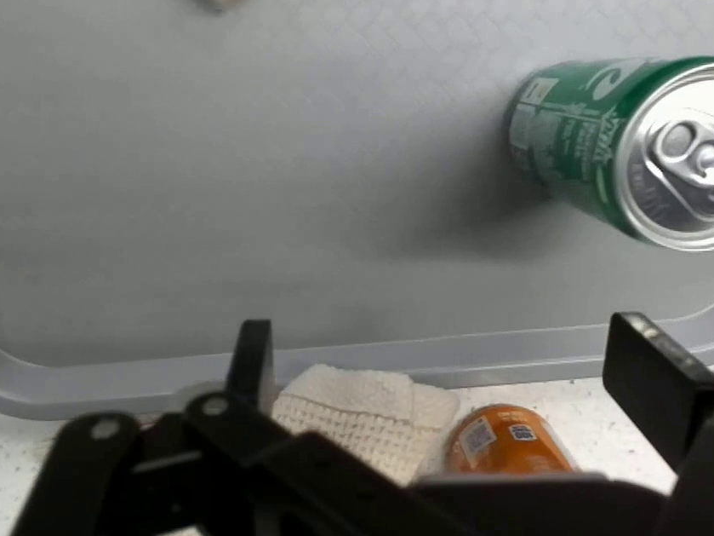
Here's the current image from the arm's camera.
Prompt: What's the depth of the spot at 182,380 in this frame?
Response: 0.291 meters

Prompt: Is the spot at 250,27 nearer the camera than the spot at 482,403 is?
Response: yep

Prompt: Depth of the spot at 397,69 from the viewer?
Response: 0.267 meters

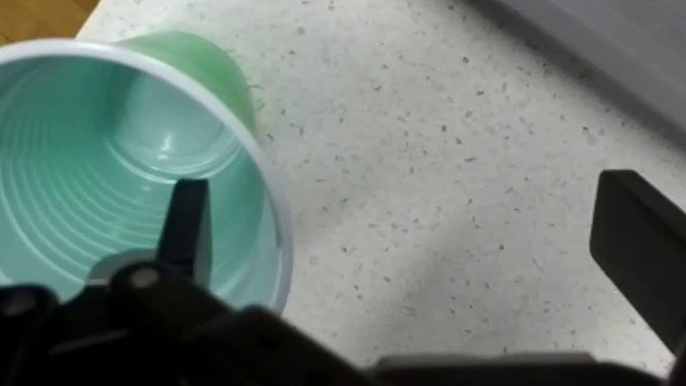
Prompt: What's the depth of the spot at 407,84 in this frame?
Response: 0.262 meters

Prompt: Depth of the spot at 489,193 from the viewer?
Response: 0.280 meters

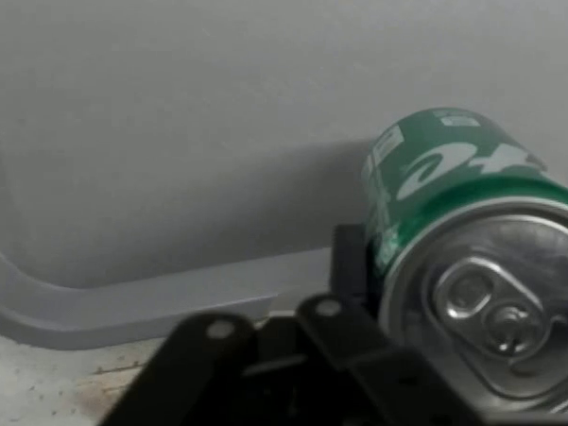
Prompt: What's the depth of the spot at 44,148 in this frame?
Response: 0.287 meters

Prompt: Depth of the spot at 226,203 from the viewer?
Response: 0.292 meters

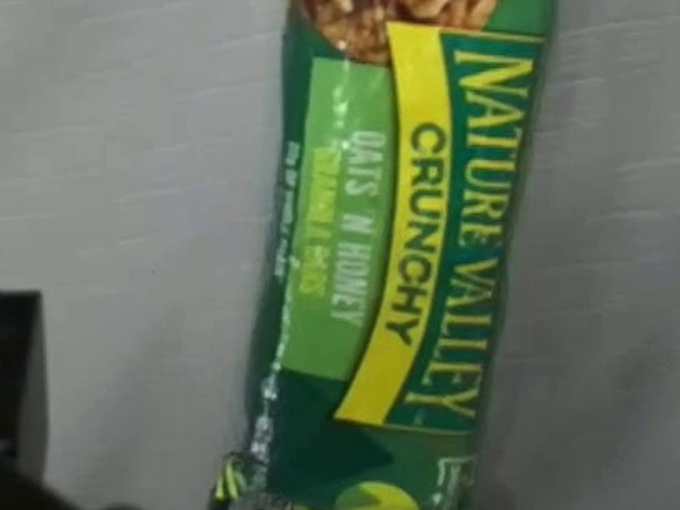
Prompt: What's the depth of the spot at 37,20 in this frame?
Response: 0.214 meters

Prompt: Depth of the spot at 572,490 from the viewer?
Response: 0.237 meters

